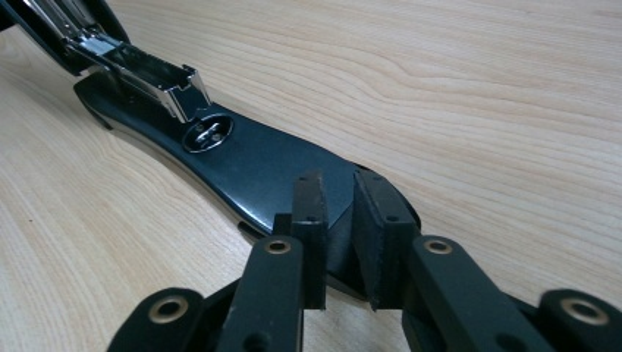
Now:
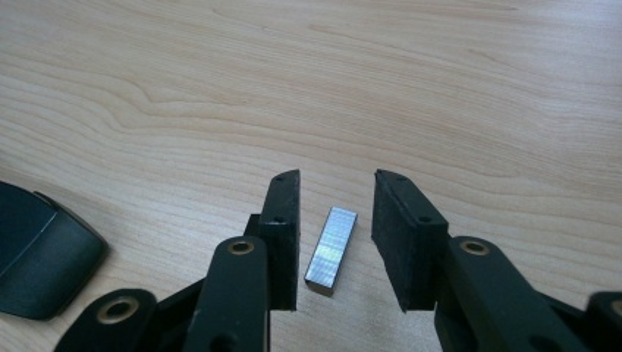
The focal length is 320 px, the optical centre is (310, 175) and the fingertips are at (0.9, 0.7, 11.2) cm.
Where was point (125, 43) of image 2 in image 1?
[360, 20]
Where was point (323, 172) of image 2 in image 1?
out of view
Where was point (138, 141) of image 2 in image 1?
[409, 113]
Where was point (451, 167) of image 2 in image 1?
out of view
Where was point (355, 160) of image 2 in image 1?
out of view
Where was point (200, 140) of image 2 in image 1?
[492, 119]
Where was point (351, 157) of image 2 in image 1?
out of view
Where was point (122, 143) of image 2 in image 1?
[389, 112]
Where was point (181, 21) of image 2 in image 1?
[418, 4]
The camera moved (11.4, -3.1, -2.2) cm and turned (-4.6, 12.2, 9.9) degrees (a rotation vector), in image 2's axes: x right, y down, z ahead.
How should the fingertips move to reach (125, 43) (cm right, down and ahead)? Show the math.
Same point in image 1: (360, 20)
Lens distortion: small
With the camera's turn undone = (360, 20) rotated by (4.6, -12.2, -9.9) degrees = (262, -13)
Parallax in x = 262 − 125 = 137 px
Pixels from centre = 262 − 310 = -48 px
Depth = (focal length × move right − pixels from centre × move ahead) / parallax = (320 × 11.4 − (-48) × (-2.2)) / 137 = (3648 − 105.6) / 137 = 3542.4 / 137 = 25.9 cm
Right of the camera ≈ -15.2 cm
Down from the camera ≈ -10.8 cm
From the fingertips = (right, down, depth) − fingertips = (-15.2, -10.8, 25.9) − (0.9, 0.7, 11.2) = (-16.1, -11.5, 14.7) cm
Between the fingers? no
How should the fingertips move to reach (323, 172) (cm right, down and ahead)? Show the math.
Same point in image 1: out of view, so can't triangulate
Depth ≈ 17.0 cm
Right of the camera = (x − centre x) × depth / focal length = (323 − 310) × 17.0 / 320 = 0.7 cm
Down from the camera = (y − centre y) × depth / focal length = (172 − 175) × 17.0 / 320 = -0.2 cm
From the fingertips = (right, down, depth) − fingertips = (0.7, -0.2, 17.0) − (0.9, 0.7, 11.2) = (-0.2, -0.9, 5.8) cm
Between the fingers? no
